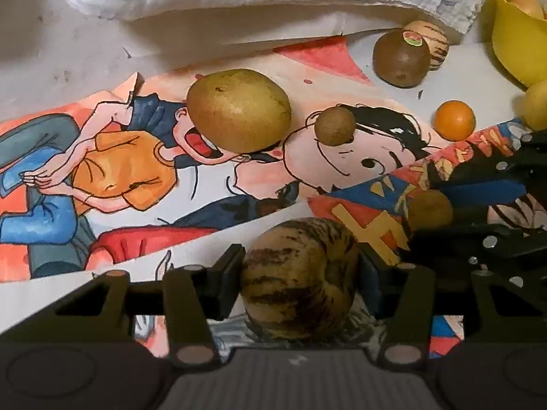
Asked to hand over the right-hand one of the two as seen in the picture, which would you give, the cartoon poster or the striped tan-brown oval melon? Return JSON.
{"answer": "the striped tan-brown oval melon"}
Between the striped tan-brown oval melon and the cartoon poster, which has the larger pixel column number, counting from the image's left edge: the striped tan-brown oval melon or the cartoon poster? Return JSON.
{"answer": "the striped tan-brown oval melon"}
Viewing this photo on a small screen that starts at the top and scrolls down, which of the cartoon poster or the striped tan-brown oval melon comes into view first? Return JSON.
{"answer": "the cartoon poster"}
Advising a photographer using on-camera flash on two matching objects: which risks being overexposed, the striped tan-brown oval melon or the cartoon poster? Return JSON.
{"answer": "the striped tan-brown oval melon"}
